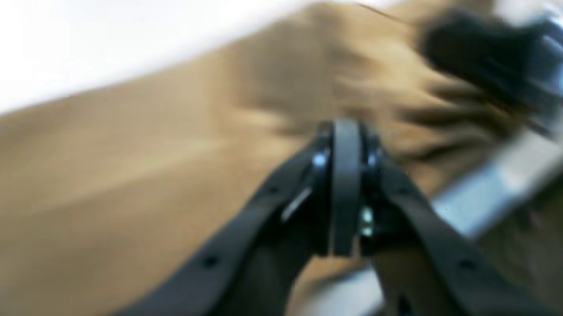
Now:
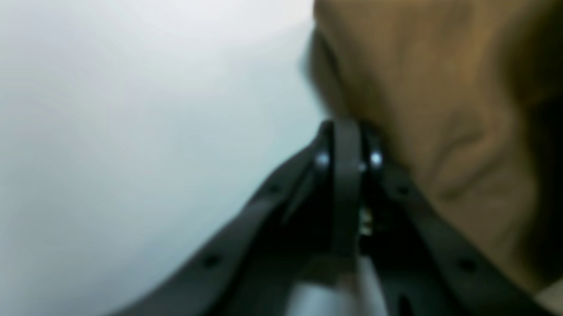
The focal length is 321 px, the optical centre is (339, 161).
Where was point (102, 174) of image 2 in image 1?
out of view
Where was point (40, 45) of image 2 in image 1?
out of view
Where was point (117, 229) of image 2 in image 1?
out of view
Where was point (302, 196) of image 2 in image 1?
on the gripper
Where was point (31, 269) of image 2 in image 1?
out of view
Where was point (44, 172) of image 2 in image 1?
out of view
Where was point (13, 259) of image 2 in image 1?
out of view
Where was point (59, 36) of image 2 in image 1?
out of view
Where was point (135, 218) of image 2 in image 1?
out of view
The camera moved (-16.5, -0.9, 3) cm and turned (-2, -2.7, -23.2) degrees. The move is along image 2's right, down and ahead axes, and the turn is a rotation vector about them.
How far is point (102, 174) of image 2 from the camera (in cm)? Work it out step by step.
Same point in image 1: out of view, so can't triangulate
Depth ≈ 8.8 cm
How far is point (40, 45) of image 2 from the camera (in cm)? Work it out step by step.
Same point in image 1: out of view, so can't triangulate
Depth ≈ 8.3 cm
